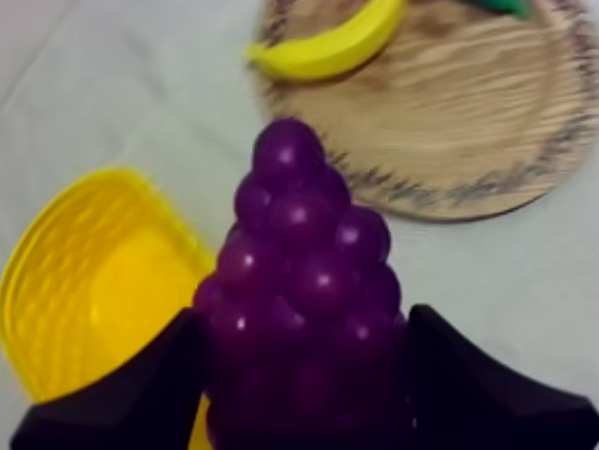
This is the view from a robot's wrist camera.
- Is the point at (544,263) or the yellow basket at (83,289) the nearer one?
- the point at (544,263)
- Tell me how far into the scene the point at (183,75) sits, measured from the camera. Roughly is fine.
- 44 cm
- the depth at the point at (47,68)? Roughly is fine.
- 48 cm
